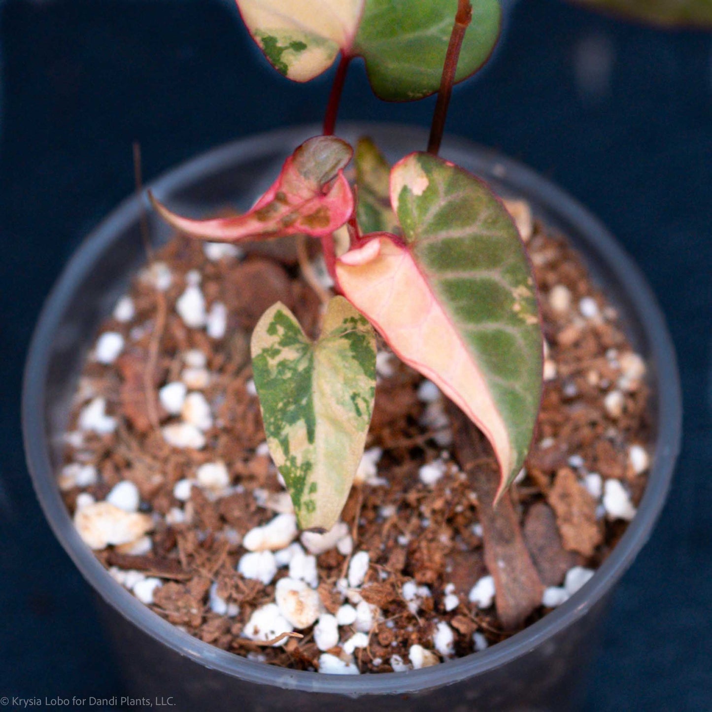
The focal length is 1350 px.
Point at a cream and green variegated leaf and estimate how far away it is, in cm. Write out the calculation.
Position in the image: (456, 298)
Edges: (401, 161), (521, 463)
Size in pixels = sqrt((521 - 401)^2 + (463 - 161)^2) = 325 px
Real size: about 4.4 cm
Distance from the camera = focal length * real size / size in pixels = 1350 * 4.4 / 325 = 18.3 cm
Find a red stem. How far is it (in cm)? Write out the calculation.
Position in the image: (335, 96)
Edges: (326, 135), (345, 56)
Size in pixels = sqrt((345 - 326)^2 + (135 - 56)^2) = 81 px
Real size: about 1.2 cm
Distance from the camera = focal length * real size / size in pixels = 1350 * 1.2 / 81 = 20.0 cm
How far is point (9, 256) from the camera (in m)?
0.299
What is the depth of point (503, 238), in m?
0.183
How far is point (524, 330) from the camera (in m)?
0.179
